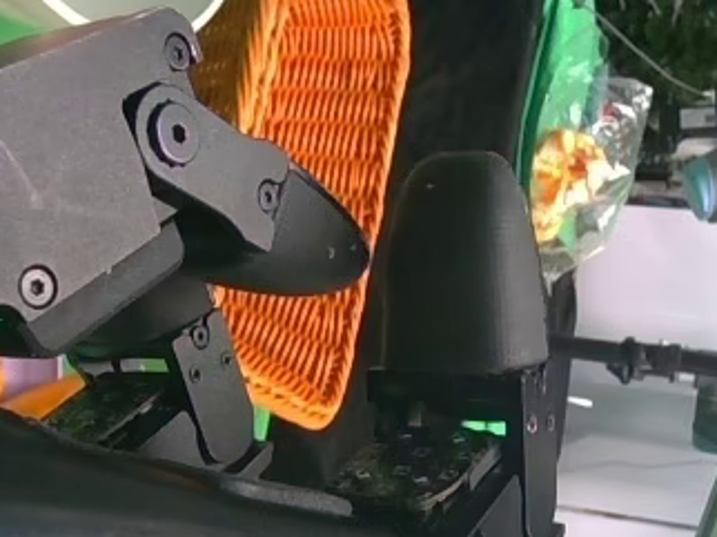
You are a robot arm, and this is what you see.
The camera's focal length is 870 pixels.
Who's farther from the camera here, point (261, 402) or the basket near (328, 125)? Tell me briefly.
My answer is the basket near (328, 125).
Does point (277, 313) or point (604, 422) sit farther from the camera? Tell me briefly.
It's point (604, 422).
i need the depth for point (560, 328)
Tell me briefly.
That's 51.6 inches.
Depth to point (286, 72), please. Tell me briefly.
That's 22.8 inches.
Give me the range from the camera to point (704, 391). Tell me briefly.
I'd estimate 55.9 inches.
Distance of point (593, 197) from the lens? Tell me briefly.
That's 42.6 inches.
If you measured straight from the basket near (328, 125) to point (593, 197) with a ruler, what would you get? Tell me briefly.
It's about 23.7 inches.
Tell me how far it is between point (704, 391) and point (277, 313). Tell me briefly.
Roughly 43.9 inches in a straight line.
